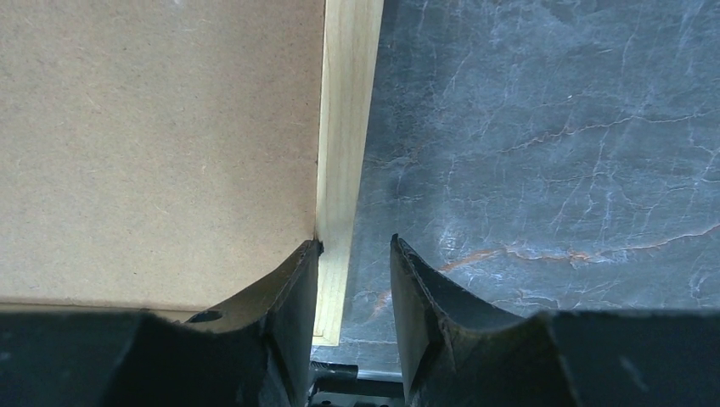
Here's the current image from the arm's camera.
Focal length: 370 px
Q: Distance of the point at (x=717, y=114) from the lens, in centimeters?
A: The depth is 13.4cm.
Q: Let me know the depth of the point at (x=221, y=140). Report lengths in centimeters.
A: About 12.9cm.
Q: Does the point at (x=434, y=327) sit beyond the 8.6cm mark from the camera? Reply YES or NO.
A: NO
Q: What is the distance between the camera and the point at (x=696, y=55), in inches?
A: 4.8in or so.
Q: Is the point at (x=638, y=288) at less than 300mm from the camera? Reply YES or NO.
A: YES
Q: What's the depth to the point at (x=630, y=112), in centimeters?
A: Looks like 13.2cm.
